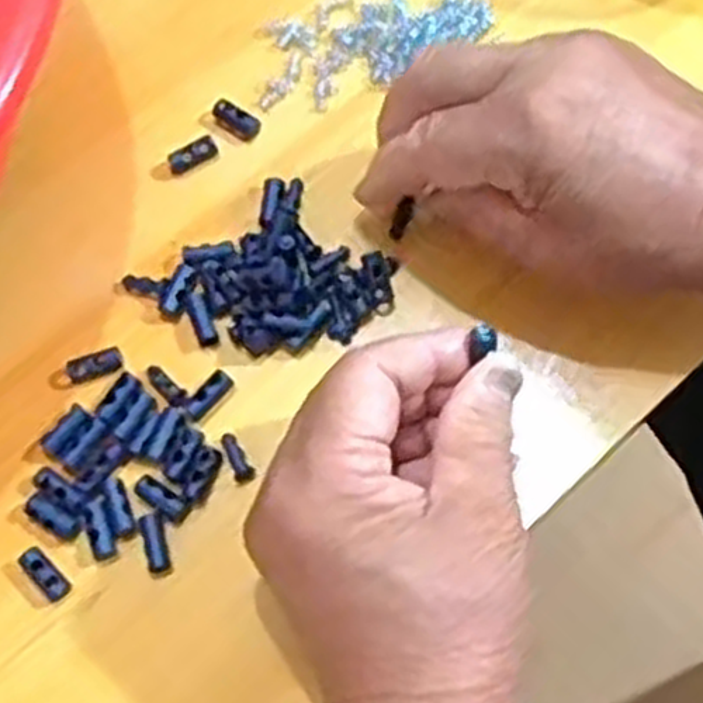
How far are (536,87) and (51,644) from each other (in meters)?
0.228

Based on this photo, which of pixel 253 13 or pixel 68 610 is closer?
pixel 68 610

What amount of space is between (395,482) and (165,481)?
3.75 inches

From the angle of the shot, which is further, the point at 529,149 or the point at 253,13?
the point at 253,13

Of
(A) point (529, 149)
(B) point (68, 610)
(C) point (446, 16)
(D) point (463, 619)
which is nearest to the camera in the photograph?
(D) point (463, 619)

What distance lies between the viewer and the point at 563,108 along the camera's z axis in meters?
0.308

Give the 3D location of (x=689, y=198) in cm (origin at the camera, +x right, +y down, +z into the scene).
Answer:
(9.8, -4.4, 30.6)

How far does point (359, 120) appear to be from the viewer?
40.3 centimetres

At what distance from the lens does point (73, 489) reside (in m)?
0.357

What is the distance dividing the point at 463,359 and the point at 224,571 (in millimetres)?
104

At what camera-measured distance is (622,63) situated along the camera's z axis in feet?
1.045

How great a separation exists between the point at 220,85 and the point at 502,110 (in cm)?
14.6

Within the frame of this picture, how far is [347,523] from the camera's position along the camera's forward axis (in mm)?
281

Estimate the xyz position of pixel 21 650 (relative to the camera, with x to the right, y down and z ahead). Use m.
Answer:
(-0.104, 0.094, 0.345)

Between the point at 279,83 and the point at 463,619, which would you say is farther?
the point at 279,83

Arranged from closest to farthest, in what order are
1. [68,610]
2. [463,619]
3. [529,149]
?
[463,619]
[529,149]
[68,610]

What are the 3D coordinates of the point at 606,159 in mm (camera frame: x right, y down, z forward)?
(74, -55, 306)

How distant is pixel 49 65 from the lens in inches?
16.68

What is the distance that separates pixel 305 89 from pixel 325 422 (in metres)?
0.167

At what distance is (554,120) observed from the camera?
0.307 m

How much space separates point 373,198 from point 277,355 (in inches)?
2.51

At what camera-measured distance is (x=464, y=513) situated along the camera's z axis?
285mm

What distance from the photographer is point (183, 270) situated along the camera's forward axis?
0.383 meters
